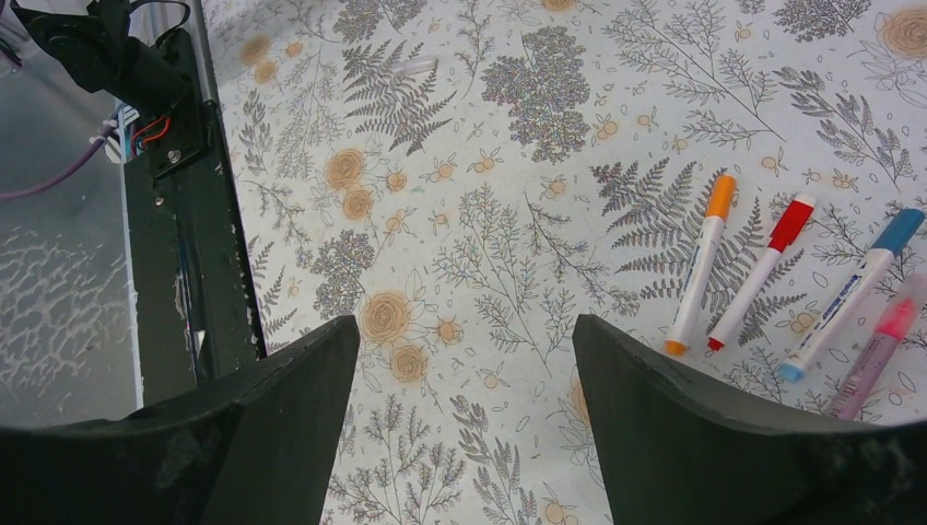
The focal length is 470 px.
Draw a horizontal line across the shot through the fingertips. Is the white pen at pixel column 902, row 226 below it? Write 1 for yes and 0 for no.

0

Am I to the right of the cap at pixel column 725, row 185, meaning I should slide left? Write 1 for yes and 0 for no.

0

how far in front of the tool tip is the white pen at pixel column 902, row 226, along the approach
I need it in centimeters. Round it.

about 11 cm

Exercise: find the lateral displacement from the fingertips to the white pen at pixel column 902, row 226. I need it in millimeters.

right by 252 mm

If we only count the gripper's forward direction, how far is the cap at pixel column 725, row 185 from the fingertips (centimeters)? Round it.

about 16 cm

